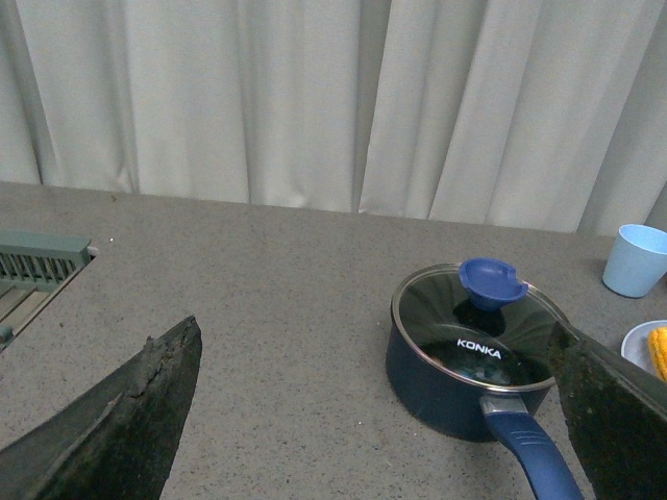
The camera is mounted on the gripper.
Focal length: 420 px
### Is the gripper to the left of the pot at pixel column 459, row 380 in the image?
Yes

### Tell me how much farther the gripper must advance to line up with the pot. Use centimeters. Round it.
Roughly 16 cm

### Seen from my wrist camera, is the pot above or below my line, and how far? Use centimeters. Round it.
19 cm down

